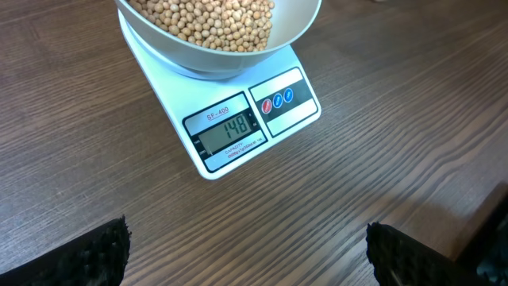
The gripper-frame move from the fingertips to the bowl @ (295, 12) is 4 cm right, 8 cm up and 18 cm forward.
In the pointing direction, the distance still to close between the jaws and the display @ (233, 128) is 16 cm.
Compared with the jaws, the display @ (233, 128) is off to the left.
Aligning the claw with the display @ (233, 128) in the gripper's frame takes 2 cm left and 2 cm down.
